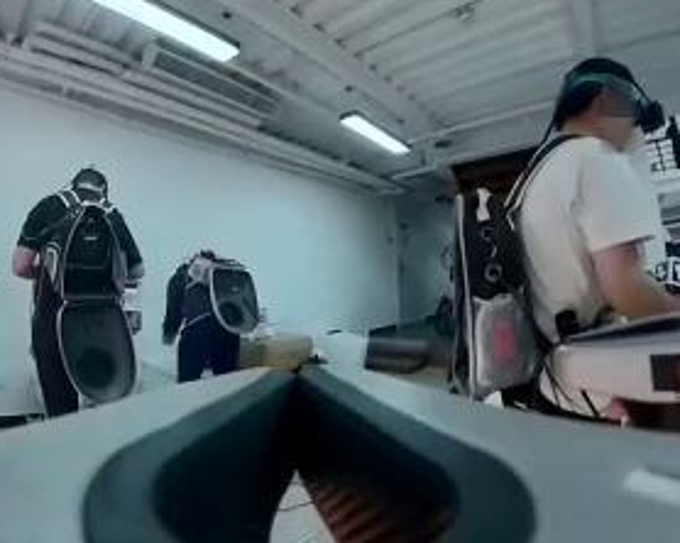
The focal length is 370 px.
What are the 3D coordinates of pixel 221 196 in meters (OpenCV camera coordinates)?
(-1.192, -0.731, 3.520)

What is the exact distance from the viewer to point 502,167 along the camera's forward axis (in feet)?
15.103

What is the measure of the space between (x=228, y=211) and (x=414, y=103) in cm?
220.3

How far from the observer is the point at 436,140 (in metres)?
4.140

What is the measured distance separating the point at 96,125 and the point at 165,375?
6.822ft

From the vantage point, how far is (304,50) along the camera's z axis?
216.5 centimetres

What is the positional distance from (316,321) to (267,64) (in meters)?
3.094

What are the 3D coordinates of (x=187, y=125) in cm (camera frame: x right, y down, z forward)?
(-140.2, -131.0, 300.7)

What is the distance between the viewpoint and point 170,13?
154.2 centimetres

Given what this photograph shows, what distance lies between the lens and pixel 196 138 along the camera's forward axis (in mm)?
3194

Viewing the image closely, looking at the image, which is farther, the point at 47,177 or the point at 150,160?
the point at 150,160

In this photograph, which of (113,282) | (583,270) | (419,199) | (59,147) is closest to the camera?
(583,270)

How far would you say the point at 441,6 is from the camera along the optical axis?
6.655 ft

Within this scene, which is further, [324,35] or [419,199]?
[419,199]

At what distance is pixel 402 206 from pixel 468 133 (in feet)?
4.392

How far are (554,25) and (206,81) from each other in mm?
2732

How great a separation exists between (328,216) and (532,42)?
323.6 centimetres

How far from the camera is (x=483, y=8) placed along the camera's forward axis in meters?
2.044

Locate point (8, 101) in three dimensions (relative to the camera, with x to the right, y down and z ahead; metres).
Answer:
(-2.432, -1.144, 1.873)

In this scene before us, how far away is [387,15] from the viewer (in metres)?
2.125

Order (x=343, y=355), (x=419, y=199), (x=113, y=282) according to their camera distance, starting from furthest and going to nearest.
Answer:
(x=419, y=199) > (x=343, y=355) > (x=113, y=282)

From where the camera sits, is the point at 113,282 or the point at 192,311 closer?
the point at 113,282

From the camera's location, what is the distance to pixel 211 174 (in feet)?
11.240
